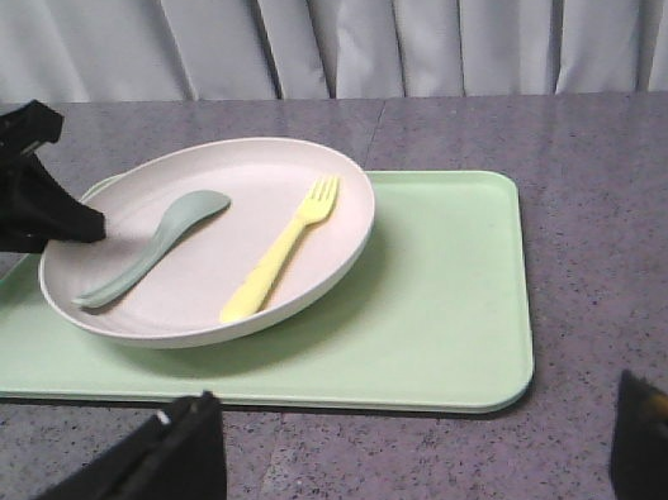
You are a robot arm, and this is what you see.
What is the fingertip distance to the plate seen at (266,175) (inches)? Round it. 17
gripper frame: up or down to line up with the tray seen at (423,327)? down
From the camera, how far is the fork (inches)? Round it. 20
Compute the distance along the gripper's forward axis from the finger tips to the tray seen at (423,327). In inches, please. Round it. 10
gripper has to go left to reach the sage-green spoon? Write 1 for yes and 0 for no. 1
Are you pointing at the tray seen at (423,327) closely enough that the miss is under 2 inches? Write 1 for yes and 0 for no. 0
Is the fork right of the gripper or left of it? left
